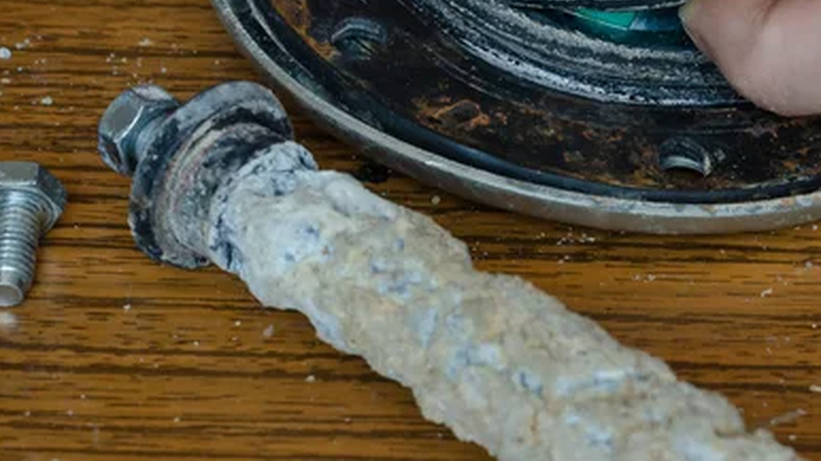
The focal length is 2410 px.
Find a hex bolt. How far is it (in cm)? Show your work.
Position in the image: (13, 224)
Edges: (3, 306), (22, 162)
Size in pixels = √((22 − 3)² + (306 − 162)²) = 145 px
True size ≈ 2.1 cm
Depth = focal length × true size / size in pixels = 2410 × 2.1 / 145 = 34.9 cm
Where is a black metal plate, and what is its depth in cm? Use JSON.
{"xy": [454, 81], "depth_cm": 36.6}
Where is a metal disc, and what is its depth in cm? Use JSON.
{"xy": [458, 64], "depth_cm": 36.9}
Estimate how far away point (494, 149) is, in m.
0.354
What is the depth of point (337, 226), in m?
0.326
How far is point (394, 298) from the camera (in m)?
0.318
